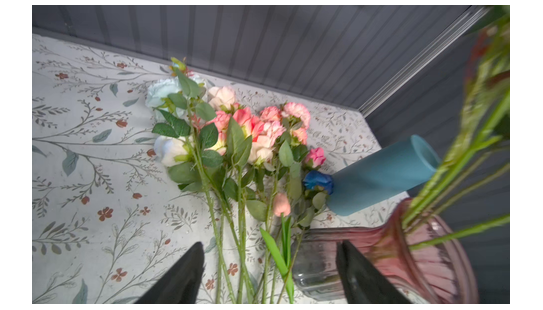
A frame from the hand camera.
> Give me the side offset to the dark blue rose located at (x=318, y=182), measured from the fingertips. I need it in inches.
right 4.0 in
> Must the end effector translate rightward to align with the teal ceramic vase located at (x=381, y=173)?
yes
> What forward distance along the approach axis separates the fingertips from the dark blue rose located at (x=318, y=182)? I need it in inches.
9.1 in
